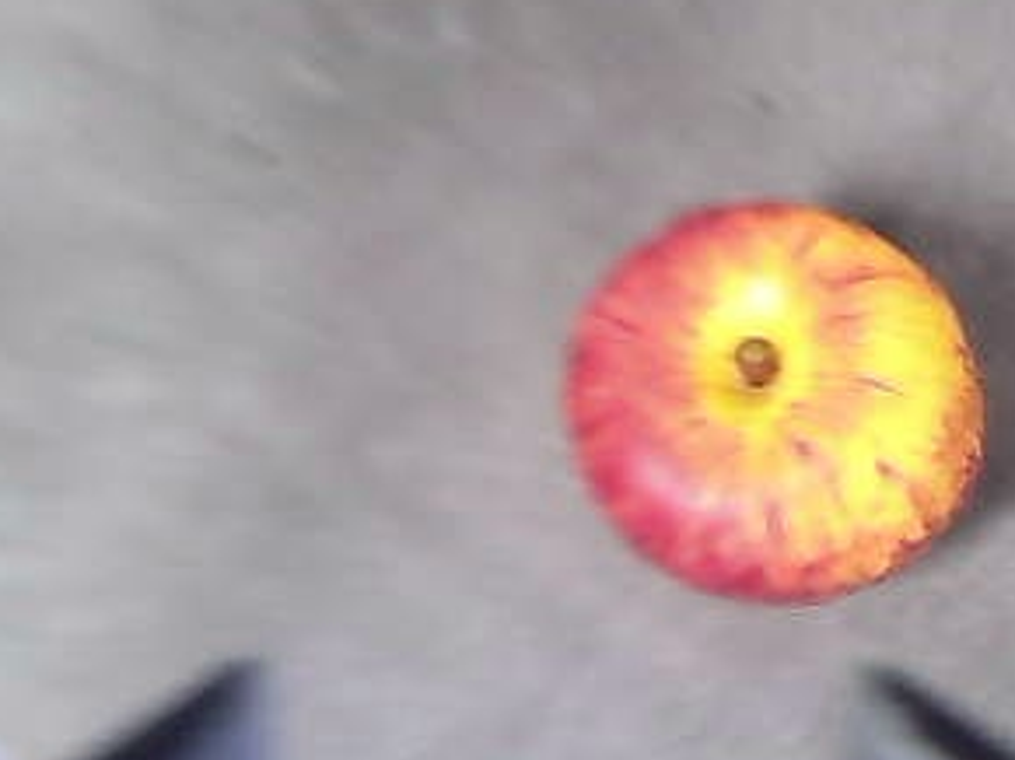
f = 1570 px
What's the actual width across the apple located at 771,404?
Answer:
Probably around 2.8 in.
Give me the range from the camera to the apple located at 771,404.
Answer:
The camera is 10.3 in from the apple located at 771,404.
